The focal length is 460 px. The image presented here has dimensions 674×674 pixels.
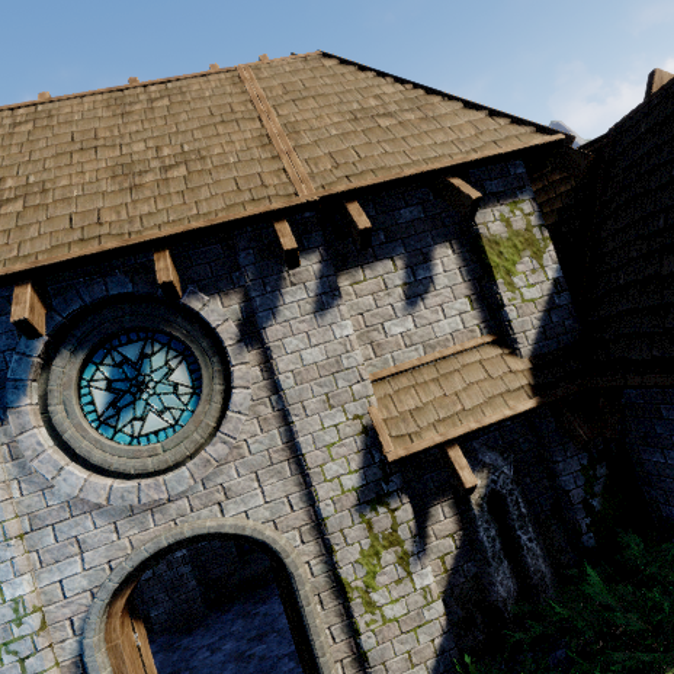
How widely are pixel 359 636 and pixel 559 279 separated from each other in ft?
16.0

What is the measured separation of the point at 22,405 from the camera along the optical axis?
5.06 m

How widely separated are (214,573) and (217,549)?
481mm

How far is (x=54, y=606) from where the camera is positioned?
16.1 feet

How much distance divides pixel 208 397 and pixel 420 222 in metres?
3.39

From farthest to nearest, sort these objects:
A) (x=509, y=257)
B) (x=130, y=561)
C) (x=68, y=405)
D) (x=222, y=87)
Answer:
(x=222, y=87), (x=509, y=257), (x=68, y=405), (x=130, y=561)

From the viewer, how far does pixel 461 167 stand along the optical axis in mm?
5534

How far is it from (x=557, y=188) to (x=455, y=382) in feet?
12.0

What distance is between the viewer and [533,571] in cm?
544

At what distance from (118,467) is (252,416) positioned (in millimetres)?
1493

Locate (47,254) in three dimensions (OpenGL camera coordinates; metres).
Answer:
(-2.94, 0.84, -4.98)

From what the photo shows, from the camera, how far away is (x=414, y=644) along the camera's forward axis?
5.13m

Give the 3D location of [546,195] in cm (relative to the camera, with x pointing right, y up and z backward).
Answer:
(325, 218, -694)

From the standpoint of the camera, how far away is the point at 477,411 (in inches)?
209

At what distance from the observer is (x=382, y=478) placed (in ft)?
17.4

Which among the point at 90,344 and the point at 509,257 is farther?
the point at 509,257

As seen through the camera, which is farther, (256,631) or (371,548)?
(256,631)

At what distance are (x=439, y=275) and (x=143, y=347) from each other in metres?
3.69

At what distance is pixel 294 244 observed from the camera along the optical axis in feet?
16.3

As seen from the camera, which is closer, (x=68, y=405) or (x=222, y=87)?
(x=68, y=405)

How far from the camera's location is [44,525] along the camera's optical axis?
4988 mm

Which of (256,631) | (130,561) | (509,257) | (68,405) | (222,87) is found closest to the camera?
(130,561)

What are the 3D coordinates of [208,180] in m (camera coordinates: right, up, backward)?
(-1.50, 1.85, -5.61)
